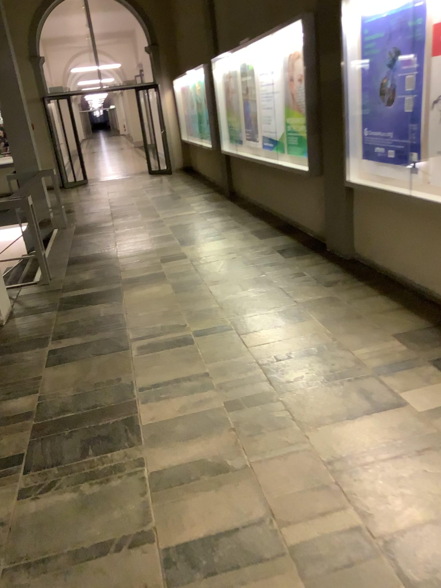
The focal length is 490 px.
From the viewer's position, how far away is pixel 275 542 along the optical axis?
1.78 m

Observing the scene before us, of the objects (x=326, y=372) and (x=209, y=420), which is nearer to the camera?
(x=209, y=420)

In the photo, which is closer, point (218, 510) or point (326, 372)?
point (218, 510)

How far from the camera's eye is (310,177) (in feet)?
16.2

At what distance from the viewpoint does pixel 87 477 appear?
2.24 m

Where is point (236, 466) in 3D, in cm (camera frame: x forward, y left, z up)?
(218, -8, -80)

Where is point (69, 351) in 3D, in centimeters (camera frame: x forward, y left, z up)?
(350, 108, -46)

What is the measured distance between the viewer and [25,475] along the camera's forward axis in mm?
2311

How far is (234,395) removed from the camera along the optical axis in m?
2.74

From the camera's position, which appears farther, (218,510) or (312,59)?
(312,59)

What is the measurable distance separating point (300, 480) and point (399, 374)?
992 mm

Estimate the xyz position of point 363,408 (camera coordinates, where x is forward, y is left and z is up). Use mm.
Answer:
(2475, -731, -618)

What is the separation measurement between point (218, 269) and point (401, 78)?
2.33 m

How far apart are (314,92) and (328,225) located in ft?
4.13

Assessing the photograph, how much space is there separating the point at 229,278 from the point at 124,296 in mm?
992

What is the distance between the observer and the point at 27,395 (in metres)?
3.00

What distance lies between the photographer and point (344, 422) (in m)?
2.39

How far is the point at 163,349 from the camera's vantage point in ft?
11.1

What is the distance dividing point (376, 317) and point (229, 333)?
105cm

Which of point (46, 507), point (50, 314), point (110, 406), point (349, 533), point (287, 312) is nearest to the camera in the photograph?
point (349, 533)

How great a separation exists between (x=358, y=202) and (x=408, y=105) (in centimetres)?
120

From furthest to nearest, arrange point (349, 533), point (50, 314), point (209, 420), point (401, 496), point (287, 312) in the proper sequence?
point (50, 314), point (287, 312), point (209, 420), point (401, 496), point (349, 533)

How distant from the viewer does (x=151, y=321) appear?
3838 millimetres
